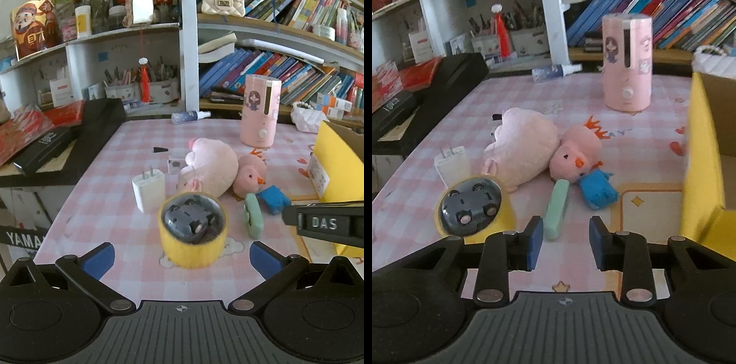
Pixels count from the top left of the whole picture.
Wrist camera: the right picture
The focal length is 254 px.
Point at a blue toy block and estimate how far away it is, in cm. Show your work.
Position in the image: (598, 191)
Edge pixels: (592, 170), (605, 207)
Span in pixels = √((605 - 592)² + (207 - 170)²) = 39 px
Real span ≈ 4.5 cm
Depth = focal length · real span / span in pixels = 254 · 4.5 / 39 = 29.3 cm
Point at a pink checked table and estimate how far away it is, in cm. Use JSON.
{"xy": [461, 113], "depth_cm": 51.2}
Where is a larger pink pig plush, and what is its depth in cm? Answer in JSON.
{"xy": [522, 147], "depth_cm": 29.0}
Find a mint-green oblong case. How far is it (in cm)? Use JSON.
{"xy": [558, 210], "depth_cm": 25.7}
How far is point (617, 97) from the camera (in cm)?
42.2
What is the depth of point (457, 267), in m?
0.072
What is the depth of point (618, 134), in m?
0.385
